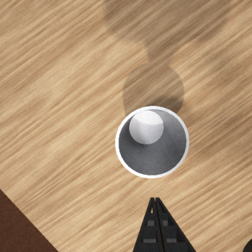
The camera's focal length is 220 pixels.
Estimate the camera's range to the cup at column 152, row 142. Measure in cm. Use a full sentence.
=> From where the picture was taken, the cup at column 152, row 142 is about 31.2 cm away.
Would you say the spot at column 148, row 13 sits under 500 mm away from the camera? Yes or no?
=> Yes.
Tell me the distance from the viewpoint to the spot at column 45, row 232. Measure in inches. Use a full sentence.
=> From where the picture was taken, the spot at column 45, row 232 is about 13.6 in away.
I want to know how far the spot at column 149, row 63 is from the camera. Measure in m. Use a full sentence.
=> The spot at column 149, row 63 sits 0.295 m from the camera.
